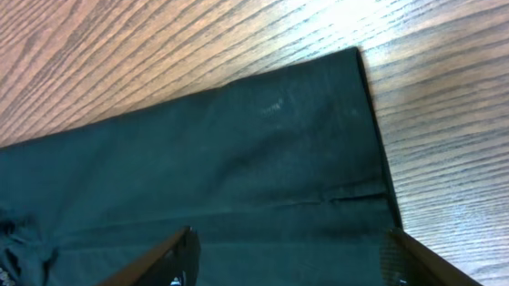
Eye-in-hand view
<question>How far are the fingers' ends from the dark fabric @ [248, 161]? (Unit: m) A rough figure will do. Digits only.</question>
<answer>0.14</answer>
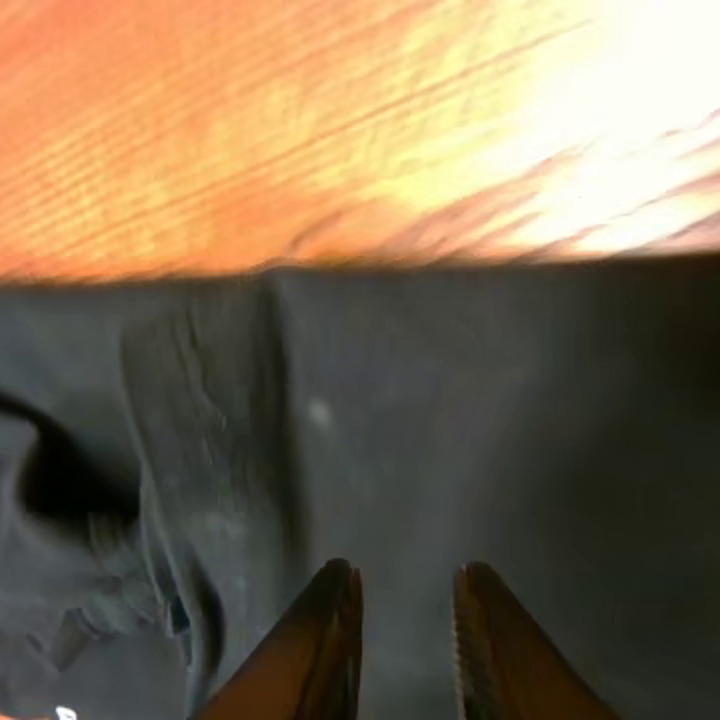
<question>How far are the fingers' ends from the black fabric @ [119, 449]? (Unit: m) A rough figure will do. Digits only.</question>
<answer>0.16</answer>
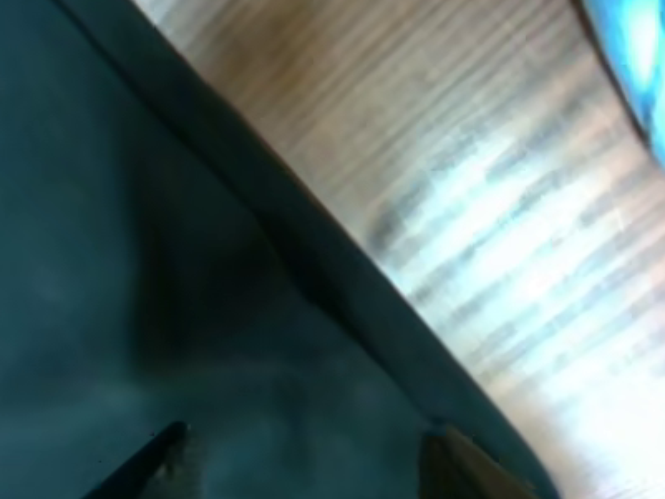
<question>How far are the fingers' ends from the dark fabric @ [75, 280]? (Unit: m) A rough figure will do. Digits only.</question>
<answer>0.07</answer>
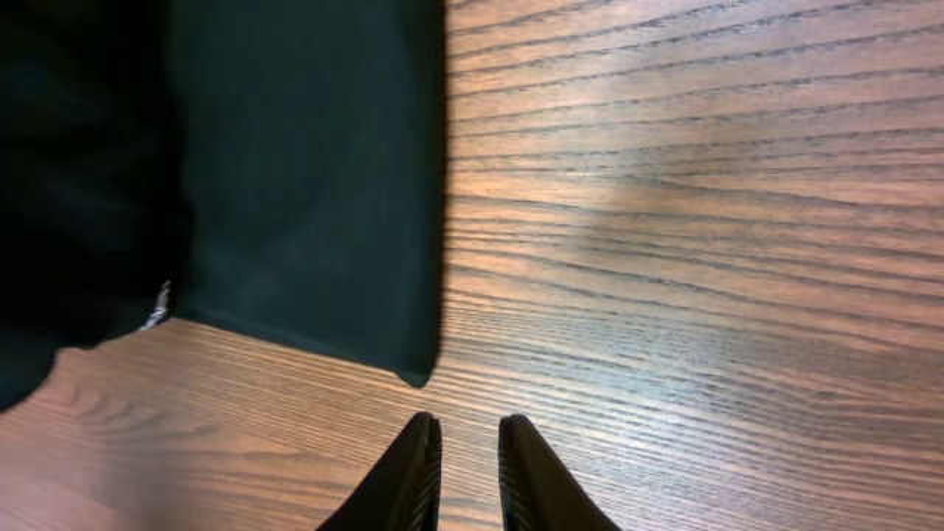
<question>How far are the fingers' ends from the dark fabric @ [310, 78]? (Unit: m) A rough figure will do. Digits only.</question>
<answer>0.16</answer>
